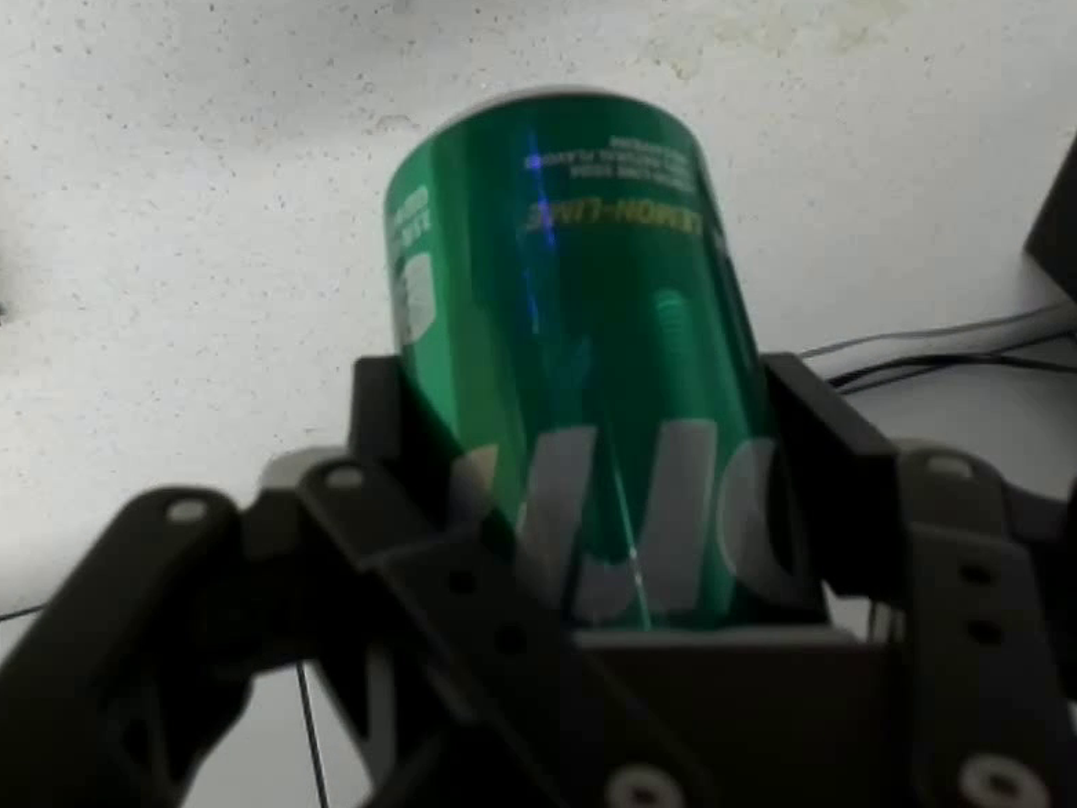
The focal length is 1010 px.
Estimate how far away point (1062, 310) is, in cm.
72.4
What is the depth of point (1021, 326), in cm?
72.9
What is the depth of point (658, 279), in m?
0.139
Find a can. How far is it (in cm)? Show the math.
Location: (577, 284)
Edge pixels: (429, 417), (749, 327)
Size in pixels = sqrt((749 - 429)**2 + (417 - 327)**2) = 332 px
Real size ~ 4.8 cm
Distance = focal length * real size / size in pixels = 1010 * 4.8 / 332 = 14.6 cm
